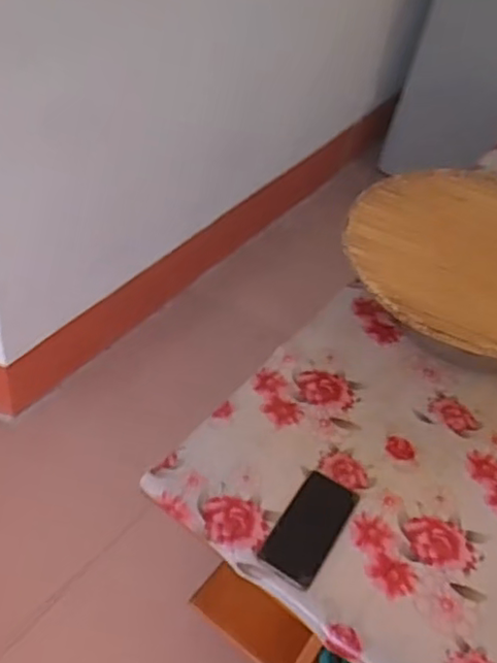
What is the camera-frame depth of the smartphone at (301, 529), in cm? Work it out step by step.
Opposite edges: (337, 482), (281, 574)
True span across the line of sight ≈ 14.6 cm
Span in pixels = √((337 − 281)² + (574 − 482)²) = 108 px
Focal length ≈ 660 px
Depth = focal length × true span ÷ span in pixels = 660 × 14.6 ÷ 108 = 89.2 cm
